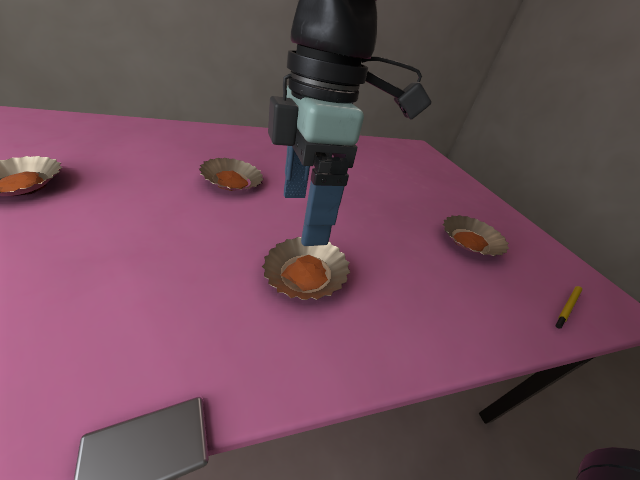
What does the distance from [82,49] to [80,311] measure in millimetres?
2600

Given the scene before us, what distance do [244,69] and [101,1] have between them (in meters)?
1.005

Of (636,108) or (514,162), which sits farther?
(514,162)

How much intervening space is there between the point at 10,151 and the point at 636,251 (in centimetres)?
333.8

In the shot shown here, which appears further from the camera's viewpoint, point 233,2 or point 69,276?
point 233,2

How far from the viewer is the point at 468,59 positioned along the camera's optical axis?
112.26 inches

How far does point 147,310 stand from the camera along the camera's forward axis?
0.497m

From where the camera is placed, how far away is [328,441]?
102.3 centimetres

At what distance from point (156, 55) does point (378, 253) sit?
2.547 m

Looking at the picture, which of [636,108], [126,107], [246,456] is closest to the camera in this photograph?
[246,456]

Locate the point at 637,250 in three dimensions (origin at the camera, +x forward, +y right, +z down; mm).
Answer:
(1952, 2225, 74)

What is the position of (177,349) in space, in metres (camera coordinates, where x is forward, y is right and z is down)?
(0.454, -0.232, 0.178)

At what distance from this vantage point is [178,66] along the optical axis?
2.282 metres

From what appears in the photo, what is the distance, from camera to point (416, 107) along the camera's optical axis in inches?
10.19

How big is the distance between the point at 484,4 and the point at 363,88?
4.205 feet

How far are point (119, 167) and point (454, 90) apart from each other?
332.9 cm

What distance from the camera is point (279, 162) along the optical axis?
41.00 inches

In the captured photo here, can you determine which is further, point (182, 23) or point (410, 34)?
point (410, 34)

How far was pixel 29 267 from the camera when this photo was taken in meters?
0.523

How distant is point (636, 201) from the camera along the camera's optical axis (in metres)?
1.947

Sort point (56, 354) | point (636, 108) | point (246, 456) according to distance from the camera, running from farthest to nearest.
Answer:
point (636, 108), point (246, 456), point (56, 354)

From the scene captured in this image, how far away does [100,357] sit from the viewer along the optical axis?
0.425 m

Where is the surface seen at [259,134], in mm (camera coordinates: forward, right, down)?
(1219, -265, -462)
